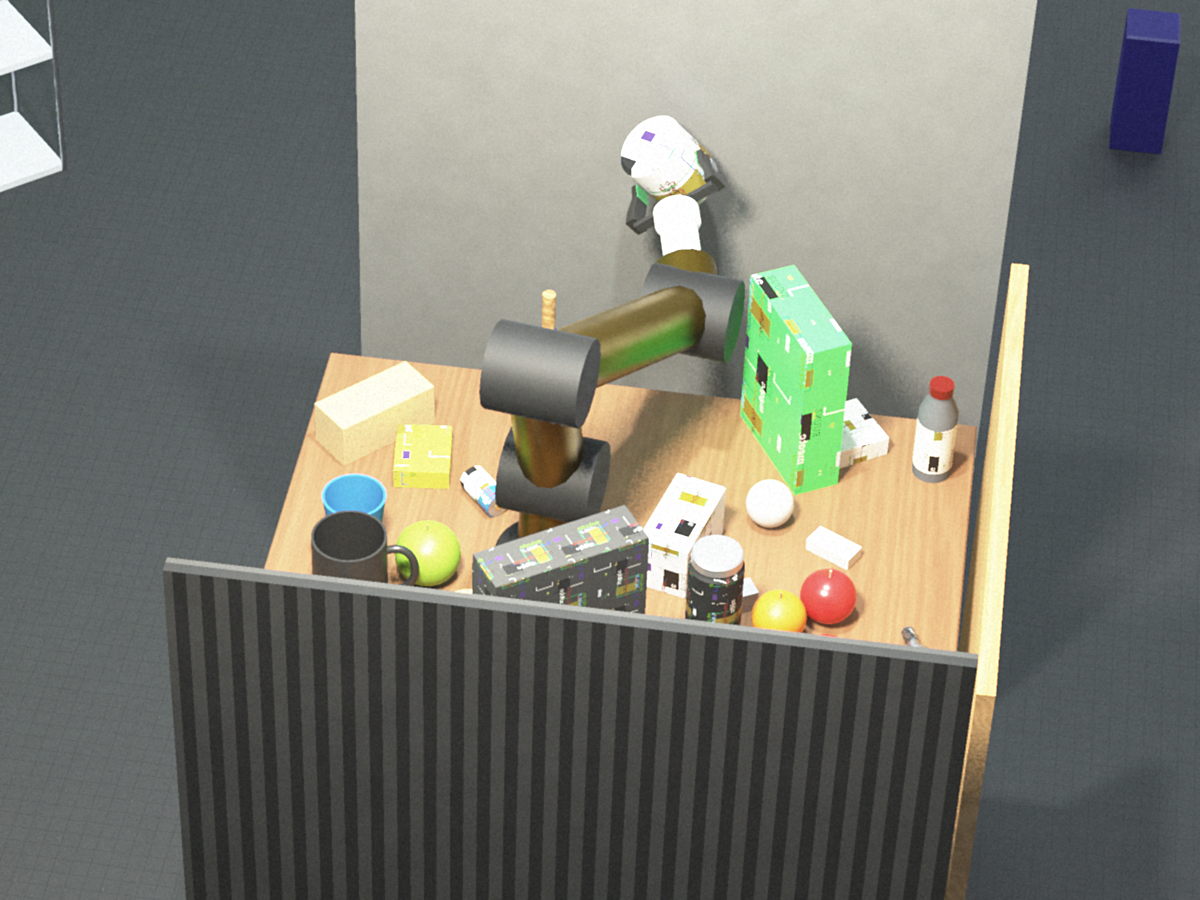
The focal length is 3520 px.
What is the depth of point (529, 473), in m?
3.989
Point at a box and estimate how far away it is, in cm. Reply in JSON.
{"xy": [795, 379], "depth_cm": 417.1}
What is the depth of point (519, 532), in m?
4.098
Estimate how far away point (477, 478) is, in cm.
422.2
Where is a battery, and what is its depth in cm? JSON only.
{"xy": [481, 489], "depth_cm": 421.1}
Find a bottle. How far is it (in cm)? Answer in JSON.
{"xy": [936, 432], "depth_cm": 423.5}
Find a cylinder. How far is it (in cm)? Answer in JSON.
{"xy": [548, 309], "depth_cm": 427.3}
